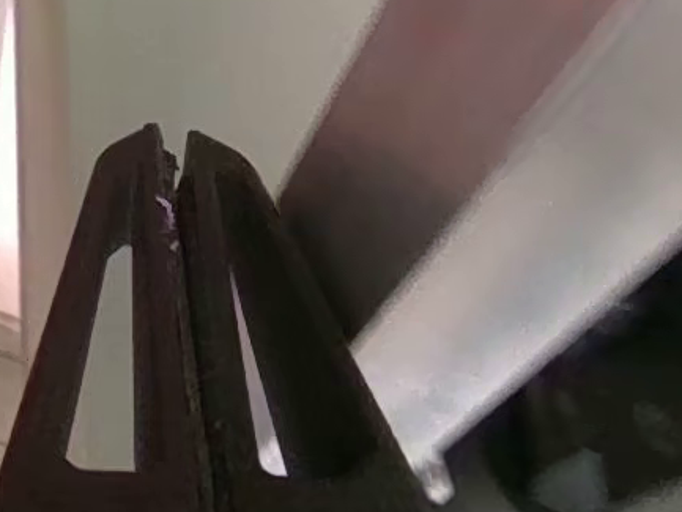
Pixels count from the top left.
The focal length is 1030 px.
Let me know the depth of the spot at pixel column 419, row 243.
Estimated at 11.8 centimetres.
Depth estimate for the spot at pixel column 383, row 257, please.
The spot at pixel column 383, row 257 sits about 12.4 centimetres away.
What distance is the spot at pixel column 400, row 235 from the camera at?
Close to 12.1 centimetres.
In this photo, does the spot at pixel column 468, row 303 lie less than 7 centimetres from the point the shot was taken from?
No
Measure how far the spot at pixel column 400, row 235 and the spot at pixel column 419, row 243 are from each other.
Somewhere around 0.4 centimetres.
